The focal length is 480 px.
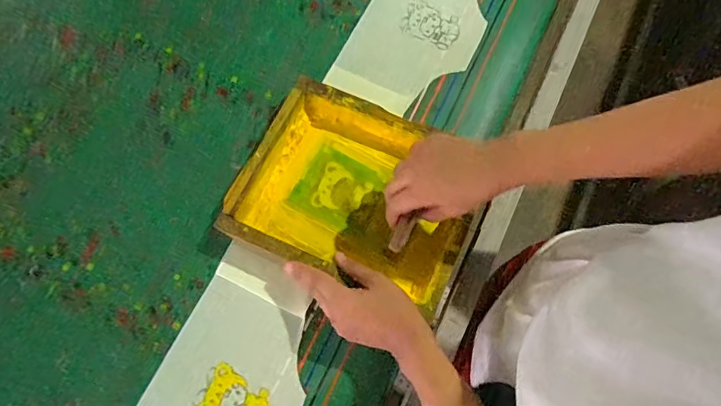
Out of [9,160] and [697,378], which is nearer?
[697,378]

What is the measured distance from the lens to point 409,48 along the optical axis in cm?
73.4

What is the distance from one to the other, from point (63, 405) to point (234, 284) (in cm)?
25.6

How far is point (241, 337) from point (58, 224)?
29.4cm

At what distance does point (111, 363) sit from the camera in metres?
0.61

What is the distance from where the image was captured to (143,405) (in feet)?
1.88

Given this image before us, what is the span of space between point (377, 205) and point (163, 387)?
352 mm

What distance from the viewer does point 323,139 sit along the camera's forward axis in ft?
2.25

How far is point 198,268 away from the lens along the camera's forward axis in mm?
634

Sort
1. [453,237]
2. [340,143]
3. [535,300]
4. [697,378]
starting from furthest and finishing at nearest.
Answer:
[340,143] > [453,237] > [535,300] > [697,378]

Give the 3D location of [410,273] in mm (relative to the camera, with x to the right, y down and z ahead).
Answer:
(66, 92, 629)

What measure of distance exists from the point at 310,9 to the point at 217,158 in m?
0.28

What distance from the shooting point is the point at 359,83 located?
0.71 metres

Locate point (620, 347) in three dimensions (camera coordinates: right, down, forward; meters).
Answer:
(0.176, 0.098, 0.324)

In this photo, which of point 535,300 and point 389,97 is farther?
point 389,97

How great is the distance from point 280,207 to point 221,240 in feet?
0.30

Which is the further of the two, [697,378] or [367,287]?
[367,287]

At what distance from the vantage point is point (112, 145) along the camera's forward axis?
685 mm

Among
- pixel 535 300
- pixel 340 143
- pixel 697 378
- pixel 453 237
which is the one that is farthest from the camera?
pixel 340 143

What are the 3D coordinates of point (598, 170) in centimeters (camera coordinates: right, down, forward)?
(23.4, -3.2, 47.0)

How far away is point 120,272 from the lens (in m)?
0.64

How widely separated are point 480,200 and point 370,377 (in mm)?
266

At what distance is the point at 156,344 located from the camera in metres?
0.62
